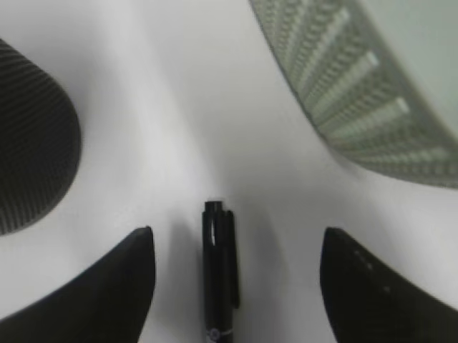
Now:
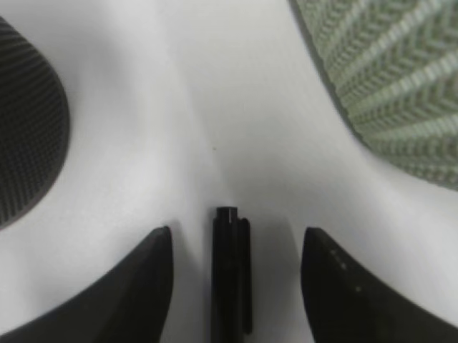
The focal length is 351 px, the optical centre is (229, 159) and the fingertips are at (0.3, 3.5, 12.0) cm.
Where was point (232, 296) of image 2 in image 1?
[220, 275]
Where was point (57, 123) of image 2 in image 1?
[68, 136]
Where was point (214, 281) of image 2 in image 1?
[204, 265]
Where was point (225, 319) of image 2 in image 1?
[215, 294]
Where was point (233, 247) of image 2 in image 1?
[219, 235]
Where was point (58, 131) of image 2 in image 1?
[70, 143]
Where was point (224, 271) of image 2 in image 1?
[212, 256]
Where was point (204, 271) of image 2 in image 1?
[197, 257]
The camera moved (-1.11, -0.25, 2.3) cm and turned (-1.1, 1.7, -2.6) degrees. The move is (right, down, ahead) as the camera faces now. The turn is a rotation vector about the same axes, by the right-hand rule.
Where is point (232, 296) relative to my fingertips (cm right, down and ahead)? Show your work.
In image 1: (220, 275)
Lens distortion: small
Corrected for the turn = (220, 275) rotated by (1.1, -1.7, 2.6) degrees = (205, 267)
Shift in y = 267 - 296 = -29 px
Pixels from centre = 267 - 159 = 108 px
Depth = (focal length * move down - pixels from centre * move ahead) / shift = (351 * (-0.25) - 108 * 2.3) / (-29) = (-87.75 - 248.4) / (-29) = -336.15 / (-29) = 11.6 cm
Right of the camera = (x - centre x) * depth / focal length = (232 - 229) * 11.6 / 351 = 0.1 cm
Down from the camera = (y - centre y) * depth / focal length = (296 - 159) * 11.6 / 351 = 4.5 cm
Offset = (right, down, depth) - fingertips = (0.1, 4.5, 11.6) - (0.3, 3.5, 12.0) = (-0.2, 1.0, -0.4) cm
If I closed now, would that point be between the fingertips? yes
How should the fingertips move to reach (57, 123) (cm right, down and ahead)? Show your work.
In image 1: (68, 136)
Lens distortion: small
Corrected for the turn = (68, 136) rotated by (1.1, -1.7, 2.6) degrees = (56, 121)
Shift in y = 121 - 123 = -2 px, too small to triangulate
Depth by eye ~ 11.8 cm
Right of the camera = (x - centre x) * depth / focal length = (57 - 229) * 11.8 / 351 = -5.8 cm
Down from the camera = (y - centre y) * depth / focal length = (123 - 159) * 11.8 / 351 = -1.2 cm
Offset = (right, down, depth) - fingertips = (-5.8, -1.2, 11.8) - (0.3, 3.5, 12.0) = (-6.1, -4.7, -0.2) cm
If I closed now, would that point be between the fingertips? no
